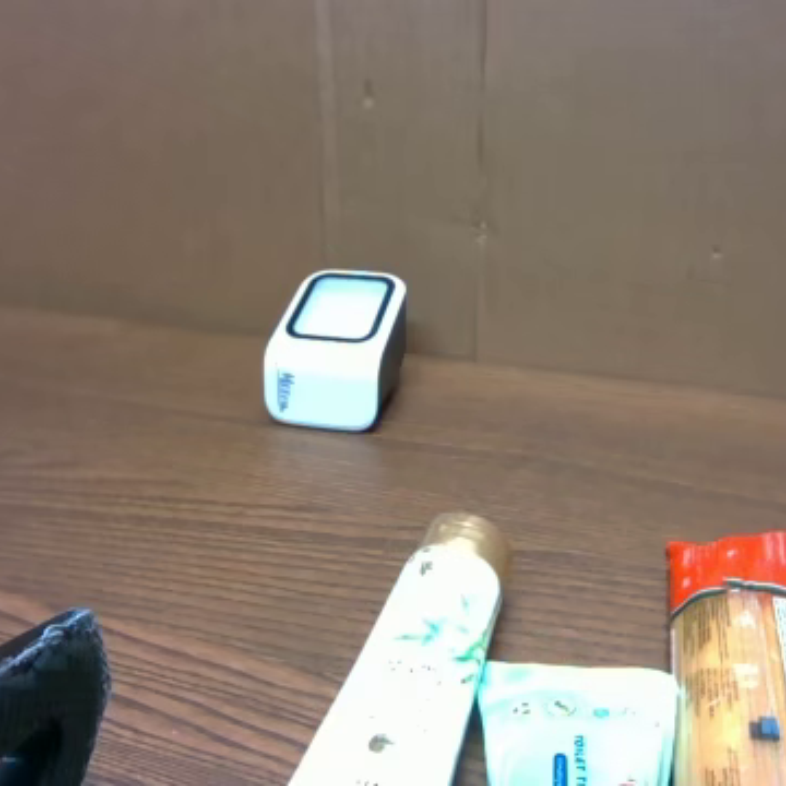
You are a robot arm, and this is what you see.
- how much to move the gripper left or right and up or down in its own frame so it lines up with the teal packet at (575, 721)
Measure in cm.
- It's 4.9 cm to the right and 15.5 cm down in the gripper's frame.
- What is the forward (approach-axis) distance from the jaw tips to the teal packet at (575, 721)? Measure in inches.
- 4.7 in from the fingertips.
